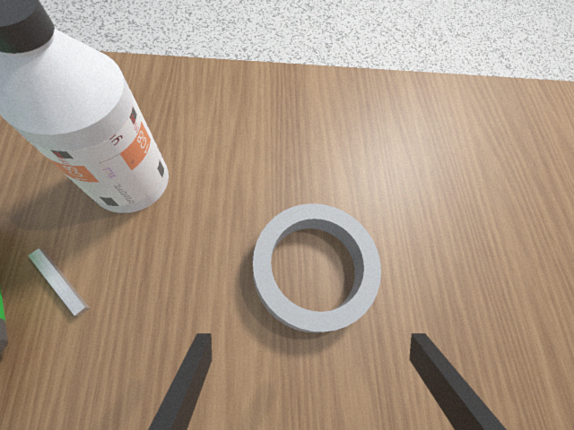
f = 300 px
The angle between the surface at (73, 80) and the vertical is 34 deg.
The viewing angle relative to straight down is 24 deg.
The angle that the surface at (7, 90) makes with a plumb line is 34 deg.
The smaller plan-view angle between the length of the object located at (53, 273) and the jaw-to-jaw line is 44 deg.
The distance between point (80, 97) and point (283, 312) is 18.6 cm.
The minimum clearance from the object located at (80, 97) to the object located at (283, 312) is 10.0 cm.
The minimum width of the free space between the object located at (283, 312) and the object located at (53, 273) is 12.7 cm.
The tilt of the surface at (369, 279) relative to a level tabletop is 0 deg.
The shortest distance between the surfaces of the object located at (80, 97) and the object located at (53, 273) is 5.4 cm.
